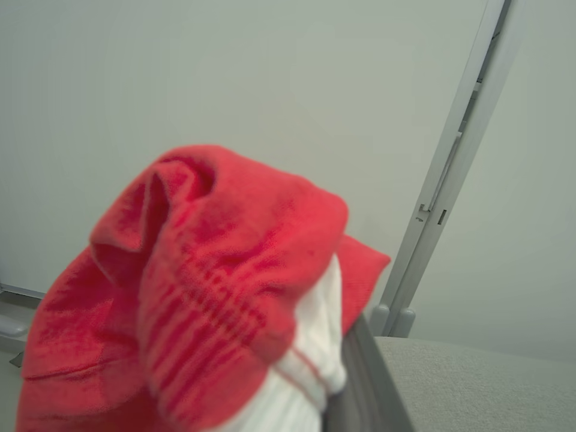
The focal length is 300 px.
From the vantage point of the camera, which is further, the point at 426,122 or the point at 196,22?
the point at 426,122

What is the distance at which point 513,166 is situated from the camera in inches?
23.07

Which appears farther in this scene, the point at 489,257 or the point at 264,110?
the point at 489,257

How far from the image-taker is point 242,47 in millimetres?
530

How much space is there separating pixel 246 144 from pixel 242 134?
0.021 meters

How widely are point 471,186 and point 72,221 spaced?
0.879 metres

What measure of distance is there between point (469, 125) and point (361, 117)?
21.7cm

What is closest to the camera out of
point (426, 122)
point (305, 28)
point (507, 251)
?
point (305, 28)

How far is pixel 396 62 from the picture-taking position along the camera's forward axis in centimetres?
53.2

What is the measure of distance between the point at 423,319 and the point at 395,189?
0.346m

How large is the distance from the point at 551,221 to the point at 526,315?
0.821 ft

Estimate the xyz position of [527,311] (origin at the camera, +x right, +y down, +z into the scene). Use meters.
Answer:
(0.591, 0.236, 0.695)

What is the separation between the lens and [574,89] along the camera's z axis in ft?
1.736

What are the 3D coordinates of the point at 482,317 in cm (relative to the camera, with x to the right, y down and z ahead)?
(48.2, 25.3, 70.8)

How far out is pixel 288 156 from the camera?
0.603 metres

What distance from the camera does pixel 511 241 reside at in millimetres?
639

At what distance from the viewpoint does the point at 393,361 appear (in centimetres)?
39.1

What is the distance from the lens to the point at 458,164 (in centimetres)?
59.6

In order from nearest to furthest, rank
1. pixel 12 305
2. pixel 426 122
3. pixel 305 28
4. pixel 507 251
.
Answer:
pixel 305 28
pixel 426 122
pixel 507 251
pixel 12 305

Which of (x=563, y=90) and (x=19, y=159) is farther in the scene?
(x=19, y=159)

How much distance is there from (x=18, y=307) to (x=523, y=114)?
4.179 feet

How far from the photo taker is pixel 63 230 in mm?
675

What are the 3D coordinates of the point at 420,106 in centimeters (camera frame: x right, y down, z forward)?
(25.8, -21.3, 56.1)
